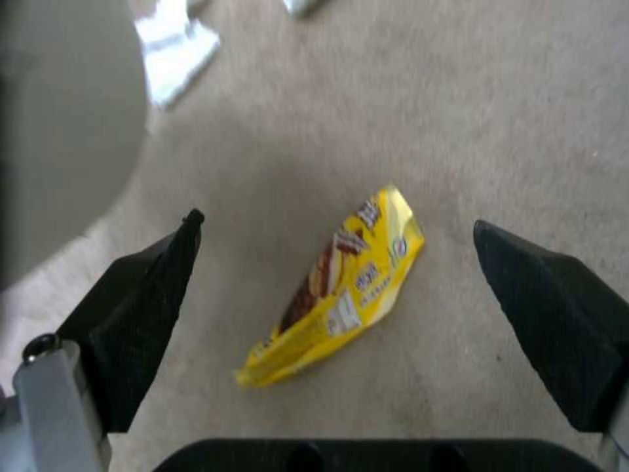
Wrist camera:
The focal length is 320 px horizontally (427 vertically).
**From this vantage point, how far off is the yellow wrapper?
Options: 27 cm | 12 cm | 18 cm**
27 cm

**Judging by the image, how wide do you think the yellow wrapper is?
Options: 7 cm | 14 cm**
7 cm

